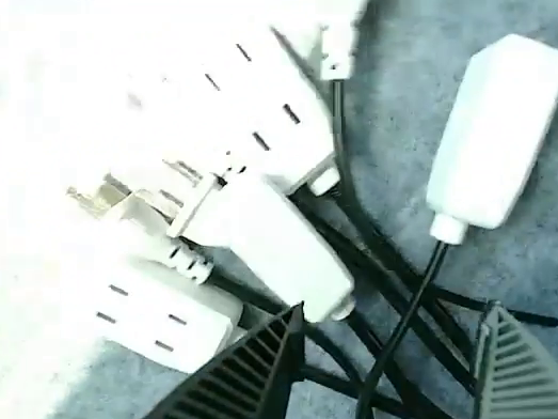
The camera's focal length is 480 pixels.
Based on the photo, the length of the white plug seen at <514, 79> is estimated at 5.6 centimetres.
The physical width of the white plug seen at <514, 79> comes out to 2.6 centimetres.
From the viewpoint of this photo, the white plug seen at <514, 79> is 12.7 centimetres away.
